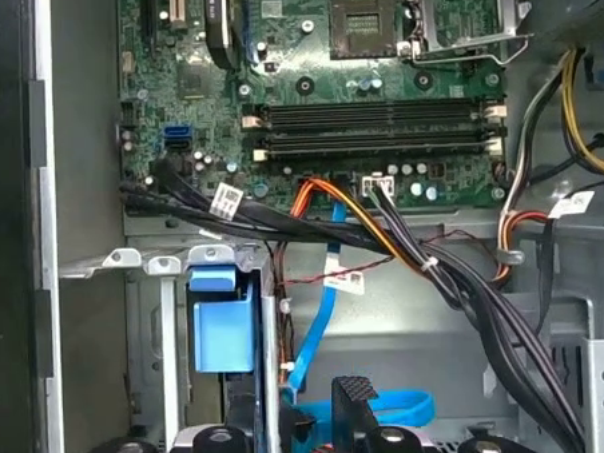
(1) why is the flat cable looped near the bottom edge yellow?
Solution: It's blue, not yellow.
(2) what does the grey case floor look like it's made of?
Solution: Sheet metal
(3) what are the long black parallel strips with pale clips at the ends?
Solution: They're memory (RAM) slots, and they look empty.
(4) Next, the distance between the spot at pixel (417, 306) and the green motherboard at (346, 31). Give it in m. Number only.
Solution: 0.185
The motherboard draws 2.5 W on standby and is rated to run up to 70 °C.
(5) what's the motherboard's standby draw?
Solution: The motherboard draws 2.5 W on standby.
